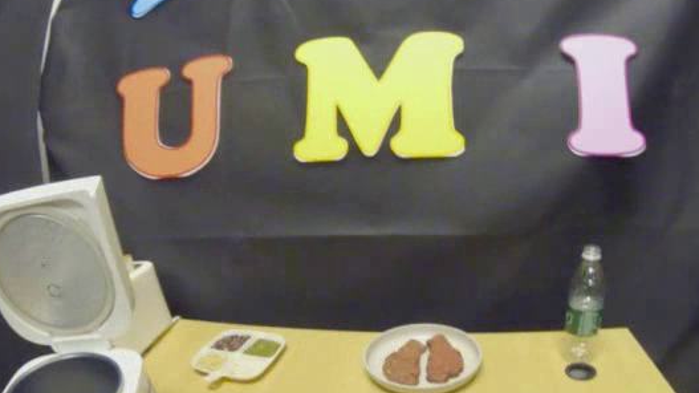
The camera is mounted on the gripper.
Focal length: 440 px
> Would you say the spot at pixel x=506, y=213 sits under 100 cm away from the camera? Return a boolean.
True
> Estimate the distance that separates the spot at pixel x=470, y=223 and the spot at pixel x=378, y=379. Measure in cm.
40.8
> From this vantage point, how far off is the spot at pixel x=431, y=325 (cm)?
76.9
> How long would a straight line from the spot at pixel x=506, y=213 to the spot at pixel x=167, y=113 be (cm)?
80.6
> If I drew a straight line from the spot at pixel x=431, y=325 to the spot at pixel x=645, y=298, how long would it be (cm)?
51.2
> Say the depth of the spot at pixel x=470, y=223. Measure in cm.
84.5
